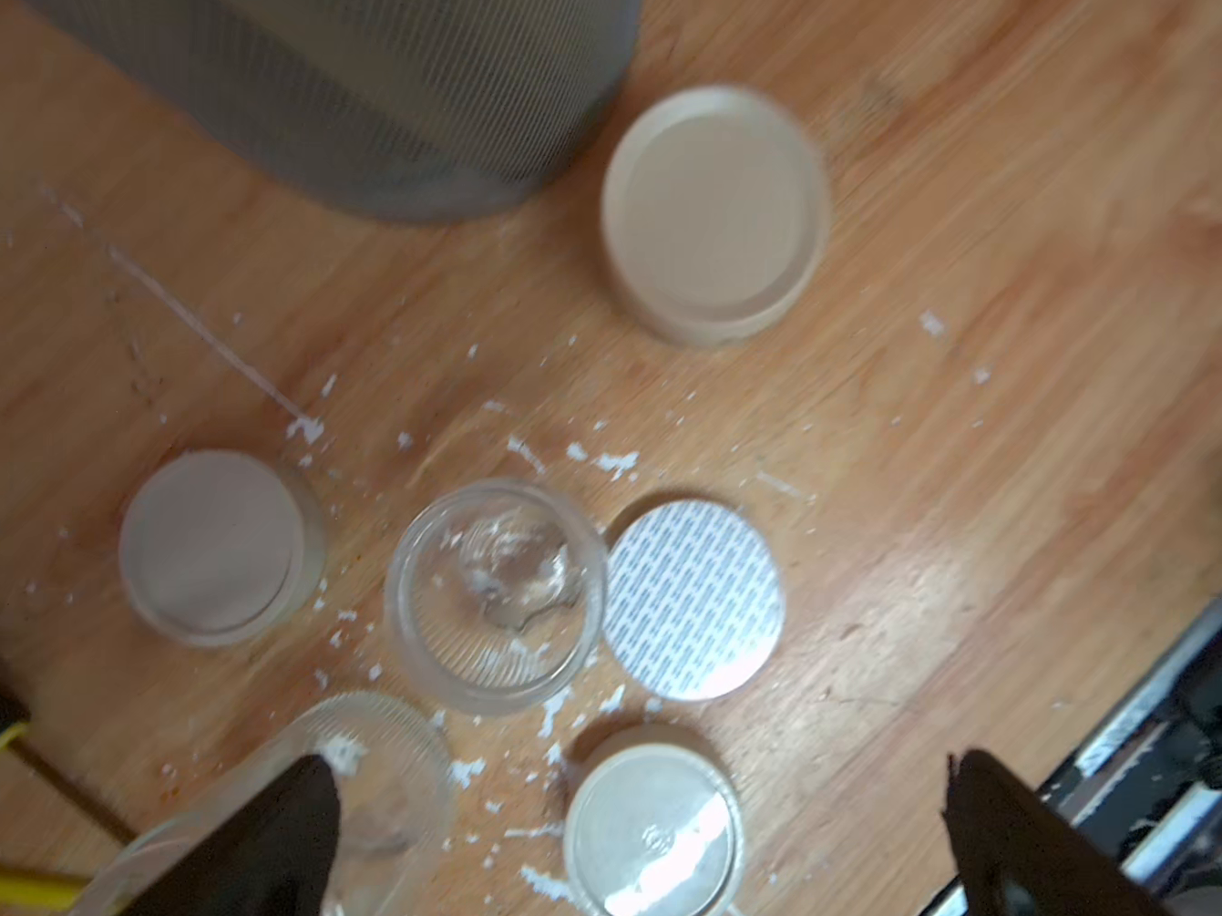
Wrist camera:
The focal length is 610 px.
(1) Do you know how wide the lid at (713,190) is?
a: 16.4 cm
b: 8.0 cm
Solution: b
(2) Where along the depth axis is the lid at (713,190), counting from the camera?
a: 11.8 cm
b: 39.2 cm
c: 6.5 cm
d: 21.5 cm
Solution: d
